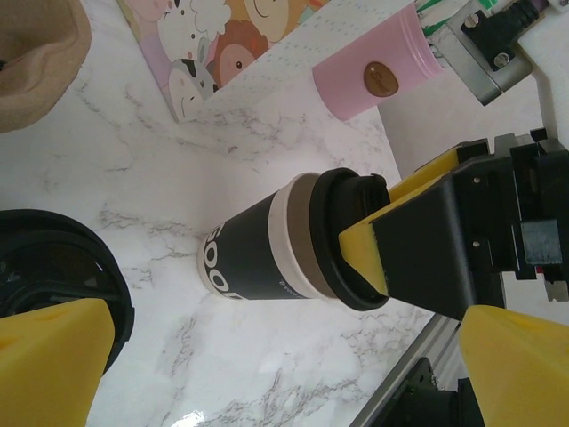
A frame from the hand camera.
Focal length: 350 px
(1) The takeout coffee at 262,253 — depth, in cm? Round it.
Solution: ~22 cm.
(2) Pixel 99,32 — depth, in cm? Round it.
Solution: ~27 cm.
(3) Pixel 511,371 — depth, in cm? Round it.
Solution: ~7 cm.
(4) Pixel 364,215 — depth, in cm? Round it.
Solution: ~20 cm.
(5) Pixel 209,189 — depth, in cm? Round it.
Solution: ~31 cm.
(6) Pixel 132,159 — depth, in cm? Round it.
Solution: ~26 cm.
